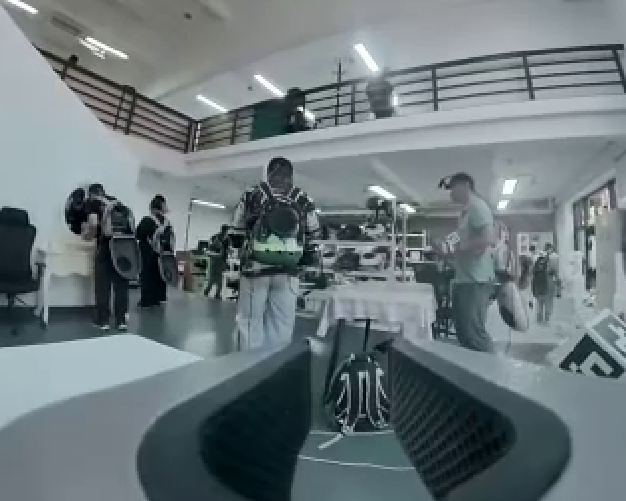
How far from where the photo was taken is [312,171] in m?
4.420

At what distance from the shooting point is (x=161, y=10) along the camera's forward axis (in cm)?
395.5

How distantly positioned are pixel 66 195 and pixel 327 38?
4.126 m

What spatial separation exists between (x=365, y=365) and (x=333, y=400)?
0.266m

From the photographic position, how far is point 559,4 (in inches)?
93.35

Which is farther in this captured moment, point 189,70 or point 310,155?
point 189,70

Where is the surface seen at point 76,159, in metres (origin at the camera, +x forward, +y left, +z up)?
(2.784, 2.653, 0.896)

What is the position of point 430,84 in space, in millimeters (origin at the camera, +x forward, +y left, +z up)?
(3299, -1528, 2150)

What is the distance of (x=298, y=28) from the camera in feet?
12.735

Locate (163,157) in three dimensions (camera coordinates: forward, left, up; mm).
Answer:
(4871, 2682, 1565)

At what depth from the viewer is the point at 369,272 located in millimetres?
3753

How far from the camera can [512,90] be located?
2.776 m

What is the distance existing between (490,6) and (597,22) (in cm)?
153.4

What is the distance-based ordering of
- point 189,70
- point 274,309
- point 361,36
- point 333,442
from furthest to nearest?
point 189,70, point 361,36, point 274,309, point 333,442

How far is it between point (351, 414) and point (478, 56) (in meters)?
4.223

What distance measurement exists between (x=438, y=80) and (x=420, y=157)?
1.072 metres

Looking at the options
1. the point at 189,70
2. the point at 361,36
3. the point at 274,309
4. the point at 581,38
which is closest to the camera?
the point at 274,309

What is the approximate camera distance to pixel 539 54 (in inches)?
102.20

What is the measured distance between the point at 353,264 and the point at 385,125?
5.970ft

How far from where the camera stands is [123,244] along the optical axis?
272.4 centimetres

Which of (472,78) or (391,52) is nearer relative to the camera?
(472,78)

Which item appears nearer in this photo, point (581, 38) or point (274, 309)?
point (274, 309)

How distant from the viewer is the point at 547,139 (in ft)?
8.590
